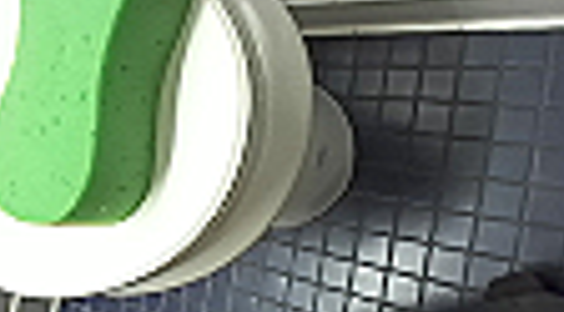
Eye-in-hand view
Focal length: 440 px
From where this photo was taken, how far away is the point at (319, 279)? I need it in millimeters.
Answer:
~725 mm.
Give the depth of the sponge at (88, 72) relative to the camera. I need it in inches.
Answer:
~10.8 in.
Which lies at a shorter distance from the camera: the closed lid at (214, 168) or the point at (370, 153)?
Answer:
The closed lid at (214, 168).
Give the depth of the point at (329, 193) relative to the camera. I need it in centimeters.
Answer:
~68.2 cm.
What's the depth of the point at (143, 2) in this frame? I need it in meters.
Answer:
~0.285 m.
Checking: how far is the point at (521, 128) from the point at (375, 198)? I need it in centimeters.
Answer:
~21.7 cm.
